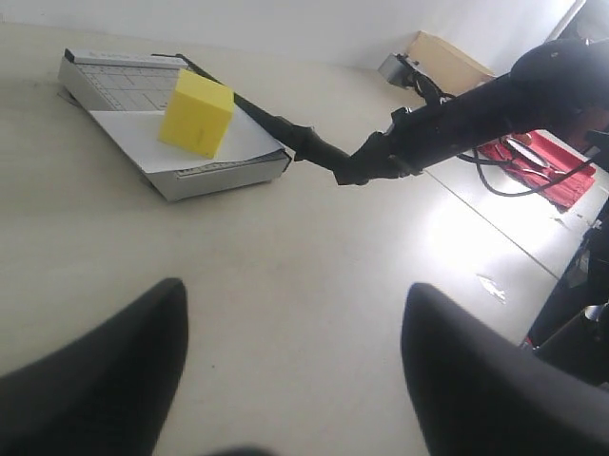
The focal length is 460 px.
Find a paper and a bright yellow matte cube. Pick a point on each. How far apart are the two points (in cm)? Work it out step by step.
Paper: at (131, 128), depth ≈ 46.9 cm
Bright yellow matte cube: at (202, 104), depth ≈ 45.2 cm
Gap across the image ≈ 7.8 cm
Depth gap = 46.9 - 45.2 = 1.7 cm
Total distance = sqrt(gap across the image^2 + depth gap^2) = sqrt(7.8^2 + 1.7^2) = 8.0 cm
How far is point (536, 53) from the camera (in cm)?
42.3
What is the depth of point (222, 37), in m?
0.857
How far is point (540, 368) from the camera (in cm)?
7.9
